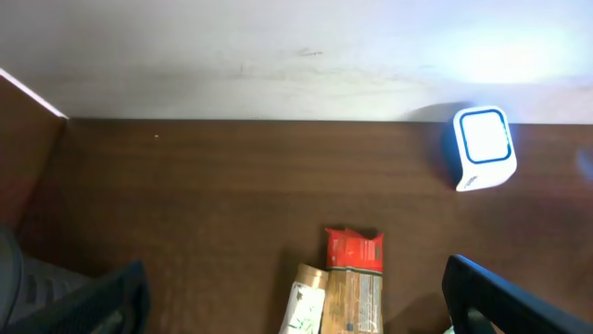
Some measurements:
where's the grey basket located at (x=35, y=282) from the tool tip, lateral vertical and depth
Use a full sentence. To touch the grey basket located at (x=35, y=282), the robot must shift its gripper 9.1 inches to the left, 5.3 inches down and 4.8 inches forward.
